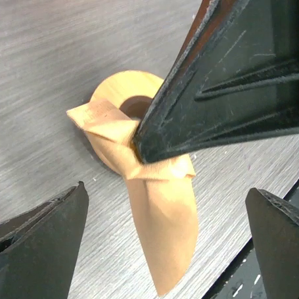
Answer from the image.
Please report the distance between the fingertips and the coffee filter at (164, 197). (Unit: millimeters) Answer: I estimate 9 mm.
